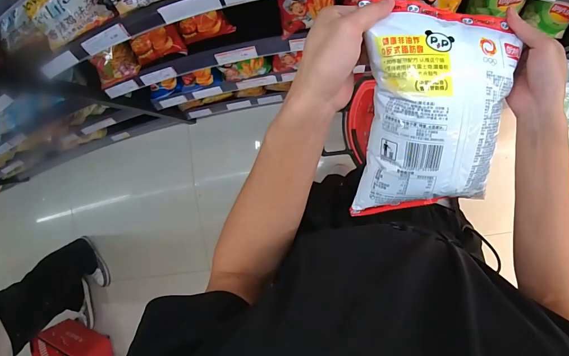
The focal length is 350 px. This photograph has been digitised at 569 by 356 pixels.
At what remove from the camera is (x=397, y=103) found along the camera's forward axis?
0.291m

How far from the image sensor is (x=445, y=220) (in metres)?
0.453

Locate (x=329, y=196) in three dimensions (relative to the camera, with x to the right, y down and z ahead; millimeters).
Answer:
(70, 30, 541)

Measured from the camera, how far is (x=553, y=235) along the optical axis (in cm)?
28.5

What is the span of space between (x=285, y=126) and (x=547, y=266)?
0.315 meters

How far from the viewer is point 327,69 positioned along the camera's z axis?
0.275 meters

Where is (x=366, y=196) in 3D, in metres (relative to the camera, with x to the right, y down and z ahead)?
(0.085, 0.019, 0.353)

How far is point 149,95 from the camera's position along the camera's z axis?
3.415 ft

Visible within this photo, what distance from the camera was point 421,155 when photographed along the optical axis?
297mm

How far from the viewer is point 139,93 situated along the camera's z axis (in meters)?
1.030

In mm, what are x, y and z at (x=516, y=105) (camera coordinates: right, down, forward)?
(227, -85, 289)

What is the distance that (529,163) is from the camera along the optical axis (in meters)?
0.293

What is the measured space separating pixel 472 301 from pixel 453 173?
0.424ft

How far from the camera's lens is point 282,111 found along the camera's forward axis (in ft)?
1.010
